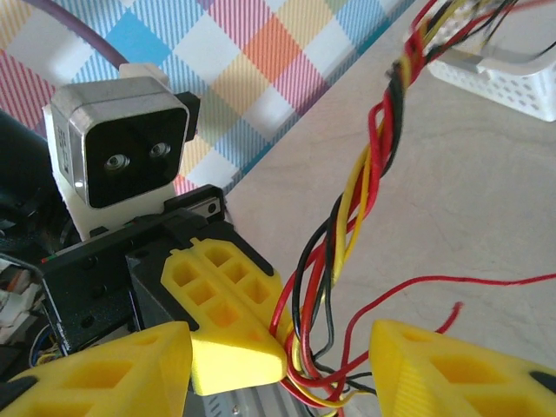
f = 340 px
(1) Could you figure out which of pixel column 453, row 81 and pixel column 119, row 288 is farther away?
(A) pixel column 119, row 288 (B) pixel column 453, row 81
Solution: B
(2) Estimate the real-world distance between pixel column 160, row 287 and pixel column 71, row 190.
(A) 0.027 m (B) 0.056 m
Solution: B
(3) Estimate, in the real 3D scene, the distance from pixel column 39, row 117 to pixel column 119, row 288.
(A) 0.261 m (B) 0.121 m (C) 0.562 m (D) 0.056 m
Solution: C
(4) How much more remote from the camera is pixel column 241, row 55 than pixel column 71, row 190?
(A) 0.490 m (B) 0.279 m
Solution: A
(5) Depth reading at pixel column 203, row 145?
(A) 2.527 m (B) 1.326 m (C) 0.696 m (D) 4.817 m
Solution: C
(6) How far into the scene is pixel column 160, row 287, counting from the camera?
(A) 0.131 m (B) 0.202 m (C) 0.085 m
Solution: A
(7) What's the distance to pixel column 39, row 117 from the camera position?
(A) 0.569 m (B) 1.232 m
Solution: A
